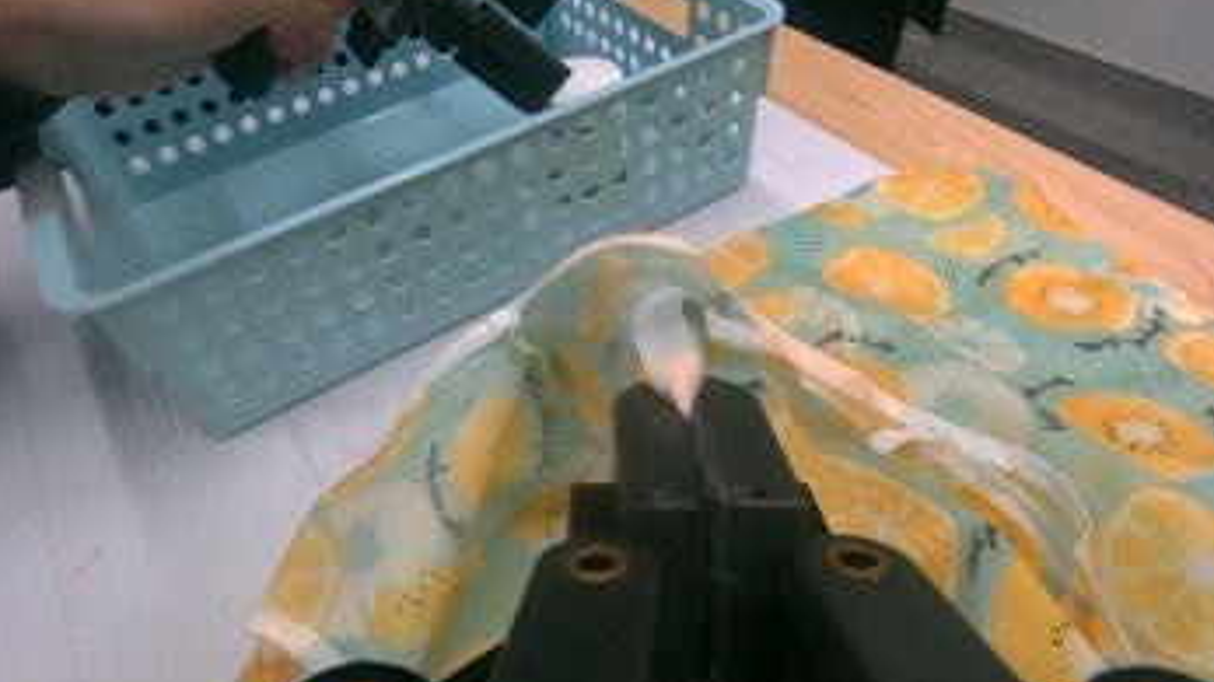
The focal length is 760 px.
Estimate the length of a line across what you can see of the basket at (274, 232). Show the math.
True size ≈ 27.8 cm
Edges: (45, 294), (754, 118)
Size in the image = √((754 - 45)² + (294 - 118)²) = 731 px
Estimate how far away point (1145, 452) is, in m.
0.22
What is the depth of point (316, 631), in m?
0.18
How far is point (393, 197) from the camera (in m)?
0.27
